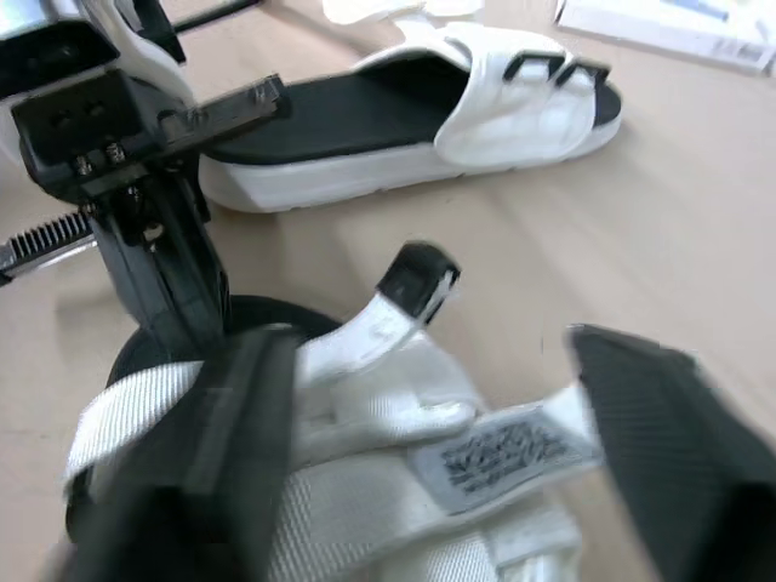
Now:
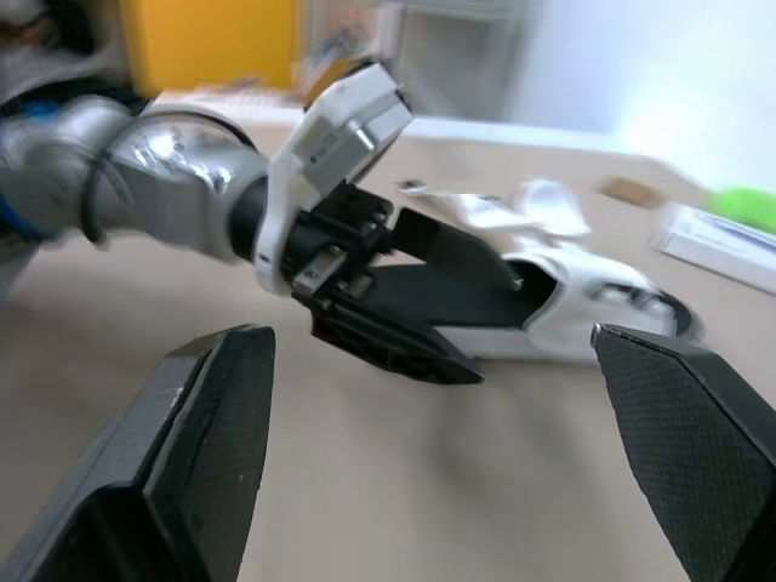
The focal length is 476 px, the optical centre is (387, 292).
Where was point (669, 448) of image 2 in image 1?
on the gripper
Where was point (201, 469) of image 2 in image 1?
on the gripper
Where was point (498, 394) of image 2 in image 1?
[417, 226]
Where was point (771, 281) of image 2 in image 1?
[676, 39]
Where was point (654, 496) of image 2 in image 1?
on the gripper
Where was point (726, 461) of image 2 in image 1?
on the gripper
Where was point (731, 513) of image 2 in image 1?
on the gripper
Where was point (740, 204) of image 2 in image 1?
out of view
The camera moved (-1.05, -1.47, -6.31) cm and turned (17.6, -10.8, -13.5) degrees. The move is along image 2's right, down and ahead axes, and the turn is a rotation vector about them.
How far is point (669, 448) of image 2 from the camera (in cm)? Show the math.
In image 1: it moves with the camera, so can't triangulate
Depth by eye ~ 7.6 cm
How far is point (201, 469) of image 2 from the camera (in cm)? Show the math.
In image 1: it moves with the camera, so can't triangulate
Depth by eye ~ 6.2 cm
